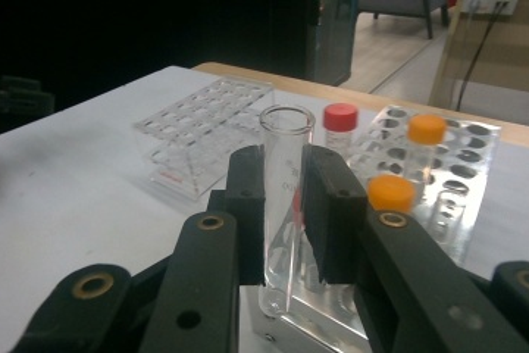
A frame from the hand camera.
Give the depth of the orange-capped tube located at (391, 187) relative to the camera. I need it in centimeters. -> 14.7 centimeters
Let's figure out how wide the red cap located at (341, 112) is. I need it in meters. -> 0.019 meters
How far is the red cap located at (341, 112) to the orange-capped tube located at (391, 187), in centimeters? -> 6.3 centimeters
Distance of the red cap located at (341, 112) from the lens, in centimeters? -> 19.1 centimeters
